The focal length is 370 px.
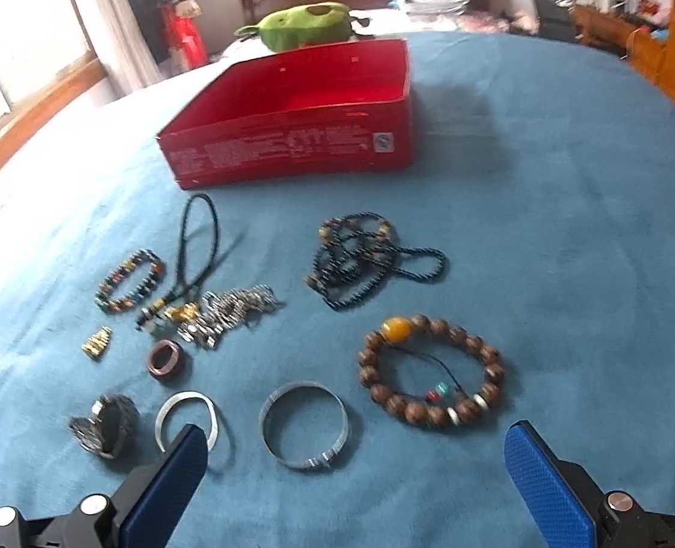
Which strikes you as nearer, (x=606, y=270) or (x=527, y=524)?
(x=527, y=524)

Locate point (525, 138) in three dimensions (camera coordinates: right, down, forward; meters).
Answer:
(0.192, -0.147, 0.333)

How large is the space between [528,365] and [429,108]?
32.4cm

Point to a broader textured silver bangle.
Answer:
(305, 427)

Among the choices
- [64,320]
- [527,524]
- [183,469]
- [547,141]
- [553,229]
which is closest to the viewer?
[183,469]

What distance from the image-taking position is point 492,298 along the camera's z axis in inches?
8.64

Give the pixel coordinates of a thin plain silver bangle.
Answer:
[188,418]

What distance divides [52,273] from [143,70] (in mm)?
2055

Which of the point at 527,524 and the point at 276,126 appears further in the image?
the point at 276,126

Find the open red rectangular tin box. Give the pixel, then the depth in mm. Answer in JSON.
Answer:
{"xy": [296, 120], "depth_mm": 296}

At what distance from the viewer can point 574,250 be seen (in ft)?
0.76

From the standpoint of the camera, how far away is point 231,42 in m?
2.42

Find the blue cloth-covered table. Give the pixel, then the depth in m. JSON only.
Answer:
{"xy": [596, 271], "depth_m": 0.218}

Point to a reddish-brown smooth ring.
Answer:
(167,362)

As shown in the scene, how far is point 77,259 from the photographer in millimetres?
338

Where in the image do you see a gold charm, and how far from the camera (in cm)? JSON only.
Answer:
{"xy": [188, 312], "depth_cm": 25.5}

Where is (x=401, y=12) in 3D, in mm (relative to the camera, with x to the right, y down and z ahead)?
(384, -1727, 1950)

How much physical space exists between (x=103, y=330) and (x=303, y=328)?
177 millimetres

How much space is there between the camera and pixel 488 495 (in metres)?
0.15

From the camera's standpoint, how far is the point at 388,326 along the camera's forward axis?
0.21 m

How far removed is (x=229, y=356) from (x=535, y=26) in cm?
278.2

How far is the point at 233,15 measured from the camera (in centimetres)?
227.1

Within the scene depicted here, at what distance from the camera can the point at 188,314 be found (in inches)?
9.99
